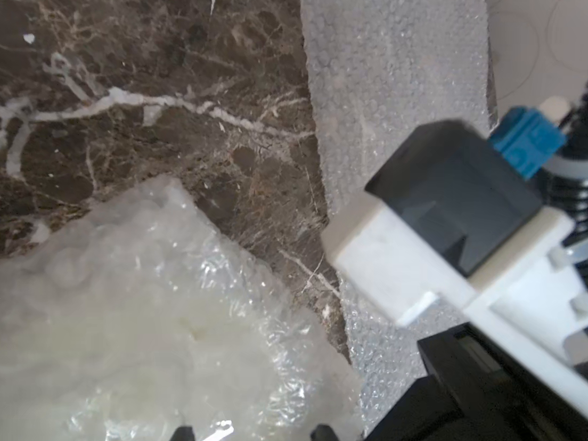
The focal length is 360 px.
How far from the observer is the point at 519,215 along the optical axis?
0.304 ft

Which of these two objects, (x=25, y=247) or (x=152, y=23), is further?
(x=152, y=23)

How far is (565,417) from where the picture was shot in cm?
10.5

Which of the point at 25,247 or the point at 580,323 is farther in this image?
the point at 25,247

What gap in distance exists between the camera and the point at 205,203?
193 millimetres

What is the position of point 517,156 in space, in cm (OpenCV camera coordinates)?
(5.6, -1.5, 10.0)

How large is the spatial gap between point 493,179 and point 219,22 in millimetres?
175

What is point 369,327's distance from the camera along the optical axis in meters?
0.287

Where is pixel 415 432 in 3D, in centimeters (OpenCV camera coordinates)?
(4.0, 6.8, 12.3)

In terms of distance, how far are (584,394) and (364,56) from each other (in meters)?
0.257

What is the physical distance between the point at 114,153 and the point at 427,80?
0.989 ft

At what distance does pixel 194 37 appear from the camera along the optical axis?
0.194 meters

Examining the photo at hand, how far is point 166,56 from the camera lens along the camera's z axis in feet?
0.597

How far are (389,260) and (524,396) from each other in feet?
0.231

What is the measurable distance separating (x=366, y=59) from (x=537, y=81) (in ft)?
1.136

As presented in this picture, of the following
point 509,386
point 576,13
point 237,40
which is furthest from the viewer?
point 576,13

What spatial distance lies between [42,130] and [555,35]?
1.914 ft

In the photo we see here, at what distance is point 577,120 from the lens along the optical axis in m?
0.100

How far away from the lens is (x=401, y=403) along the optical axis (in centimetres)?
13.7

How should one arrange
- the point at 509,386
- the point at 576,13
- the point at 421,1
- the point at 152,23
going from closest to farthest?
the point at 509,386, the point at 152,23, the point at 421,1, the point at 576,13

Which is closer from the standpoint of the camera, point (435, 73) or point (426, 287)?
point (426, 287)

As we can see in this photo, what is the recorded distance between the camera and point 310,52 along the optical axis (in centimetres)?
25.2

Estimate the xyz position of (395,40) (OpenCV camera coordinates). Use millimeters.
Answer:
(83, -141, 325)
